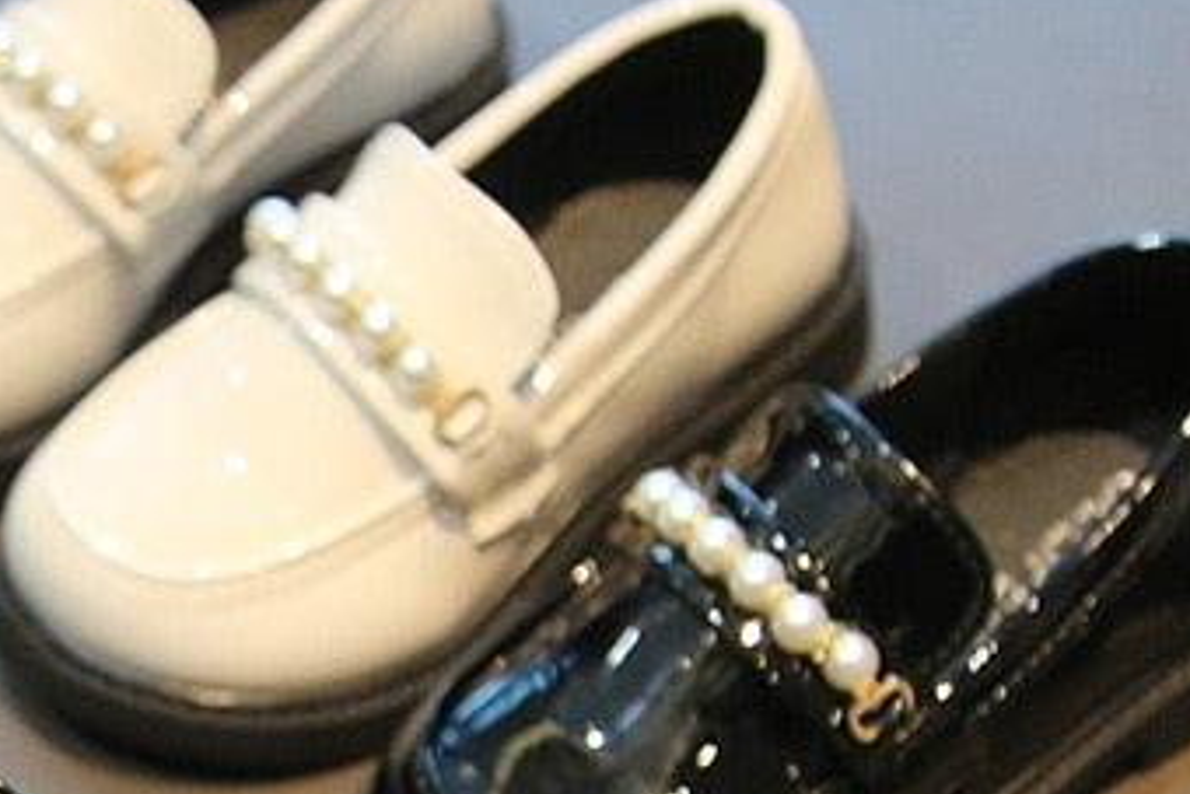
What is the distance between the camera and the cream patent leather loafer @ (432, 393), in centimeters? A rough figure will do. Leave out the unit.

55

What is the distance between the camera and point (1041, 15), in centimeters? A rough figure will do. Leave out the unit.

67

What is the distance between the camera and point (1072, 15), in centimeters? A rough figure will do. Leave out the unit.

67

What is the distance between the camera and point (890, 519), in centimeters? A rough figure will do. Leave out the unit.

52

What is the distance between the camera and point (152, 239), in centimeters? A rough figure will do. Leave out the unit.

59

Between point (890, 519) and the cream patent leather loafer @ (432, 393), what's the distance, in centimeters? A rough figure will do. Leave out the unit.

7

